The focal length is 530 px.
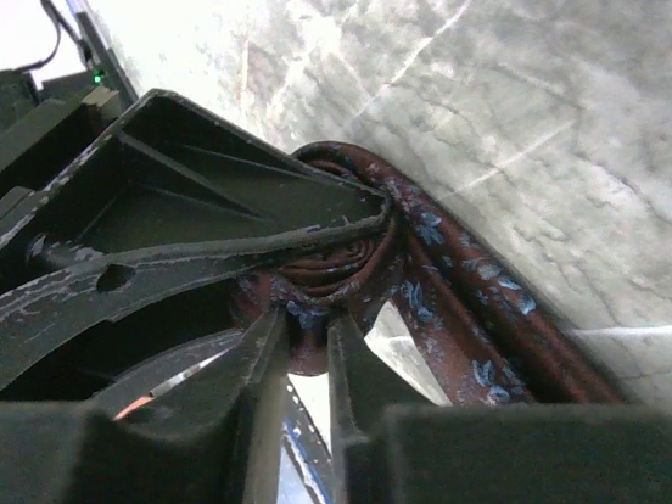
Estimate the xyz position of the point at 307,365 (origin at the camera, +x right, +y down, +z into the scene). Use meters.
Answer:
(-0.008, 0.032, 0.147)

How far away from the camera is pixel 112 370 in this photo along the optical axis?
0.145m

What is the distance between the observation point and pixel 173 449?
43mm

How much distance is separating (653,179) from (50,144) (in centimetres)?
14.4

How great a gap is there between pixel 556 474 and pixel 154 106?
0.151 m

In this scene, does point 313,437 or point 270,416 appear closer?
point 270,416

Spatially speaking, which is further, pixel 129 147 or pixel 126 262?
pixel 129 147

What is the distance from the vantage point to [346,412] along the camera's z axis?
0.073 m

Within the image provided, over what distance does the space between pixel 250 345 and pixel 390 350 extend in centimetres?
10.8

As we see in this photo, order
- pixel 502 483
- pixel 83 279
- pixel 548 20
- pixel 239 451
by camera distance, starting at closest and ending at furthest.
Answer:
pixel 502 483, pixel 239 451, pixel 548 20, pixel 83 279

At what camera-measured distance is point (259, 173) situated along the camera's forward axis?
15.9 cm

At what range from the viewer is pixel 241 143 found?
15.8 centimetres

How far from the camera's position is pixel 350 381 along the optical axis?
90 mm

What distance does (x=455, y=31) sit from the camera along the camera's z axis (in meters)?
0.116

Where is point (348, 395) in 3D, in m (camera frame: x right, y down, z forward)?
(0.002, 0.022, 0.083)

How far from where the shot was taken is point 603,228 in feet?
0.337

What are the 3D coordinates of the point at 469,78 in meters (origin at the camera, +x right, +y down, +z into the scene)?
(0.030, -0.039, 0.118)

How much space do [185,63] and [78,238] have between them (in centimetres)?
20.0

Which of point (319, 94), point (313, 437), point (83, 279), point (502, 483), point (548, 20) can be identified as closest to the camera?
point (502, 483)

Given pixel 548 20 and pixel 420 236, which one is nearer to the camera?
pixel 548 20

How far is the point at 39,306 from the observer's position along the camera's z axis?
4.42 inches

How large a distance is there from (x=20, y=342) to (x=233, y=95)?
173 mm

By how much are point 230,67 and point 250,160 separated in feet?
0.340
